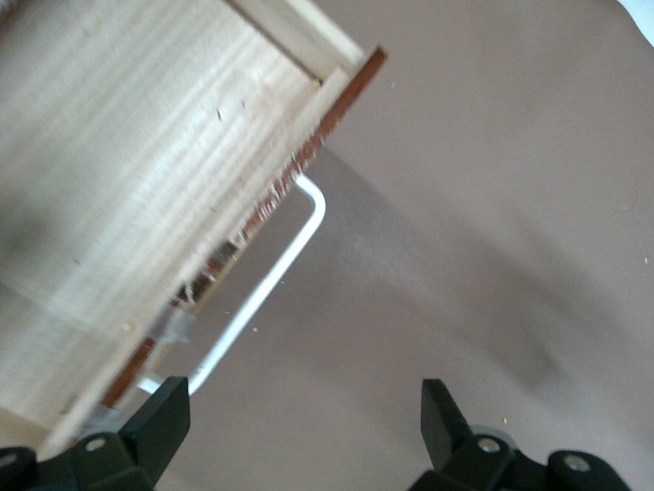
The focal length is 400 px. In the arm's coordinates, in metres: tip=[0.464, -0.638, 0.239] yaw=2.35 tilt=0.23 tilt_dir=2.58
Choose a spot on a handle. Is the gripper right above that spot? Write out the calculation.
Handle: pixel (241, 319)
Going straight down, the gripper lands at: (267, 304)
Gap right in the image ~ -0.025 m
Gap up in the image ~ -0.014 m
Image right, in the arm's axes = (cos(yaw), sin(yaw)) = (cos(2.35), sin(2.35)) = (-0.703, 0.711)
Image up, in the arm's axes = (-sin(yaw), cos(yaw)) = (-0.711, -0.703)
Move = gap right * image right + gap up * image up = -0.025 * (-0.703, 0.711) + (-0.014) * (-0.711, -0.703) = (0.028, -0.008) m
Target = tip + move = (0.464, -0.638) + (0.028, -0.008) = (0.492, -0.646) m
Length of the move = sqrt(0.028**2 + (-0.008)**2) = 0.029 m
Lined up (within 0.02 m)? 0.029 >= 0.02, so no
